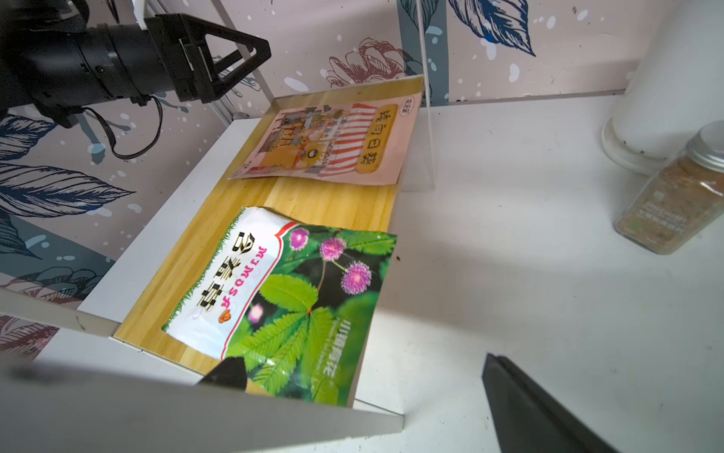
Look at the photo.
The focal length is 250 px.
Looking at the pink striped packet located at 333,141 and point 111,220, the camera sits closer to the pink striped packet located at 333,141.
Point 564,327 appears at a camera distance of 25.1 centimetres.
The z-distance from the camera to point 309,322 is 14.7 centimetres.
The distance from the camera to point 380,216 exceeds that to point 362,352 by 4.4 centimetres.
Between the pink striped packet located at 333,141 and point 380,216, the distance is 10.3 centimetres.
